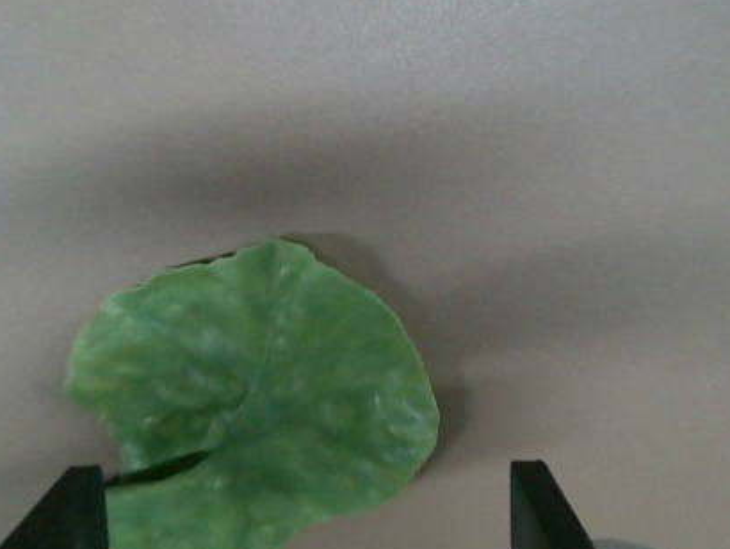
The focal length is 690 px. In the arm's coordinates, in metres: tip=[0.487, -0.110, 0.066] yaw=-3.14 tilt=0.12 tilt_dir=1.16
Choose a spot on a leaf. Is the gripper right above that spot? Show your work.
Leaf: at (257, 366)
Where the gripper would land: (329, 360)
Error right in the image ≈ -0.025 m
Error up in the image ≈ -0.003 m
Image right, in the arm's axes = (cos(yaw), sin(yaw)) = (cos(-3.14), sin(-3.14)) = (-1.000, -0.002)
Image up, in the arm's axes = (-sin(yaw), cos(yaw)) = (0.002, -1.000)
Move = error right * image right + error up * image up = -0.025 * (-1.000, -0.002) + (-0.003) * (0.002, -1.000) = (0.025, 0.003) m
Target = tip + move = (0.487, -0.110) + (0.025, 0.003) = (0.512, -0.107) m
Length of the move = sqrt(0.025^2 + 0.003^2) = 0.025 m
Lined up (within 0.02 m)? 0.025 >= 0.02, so no
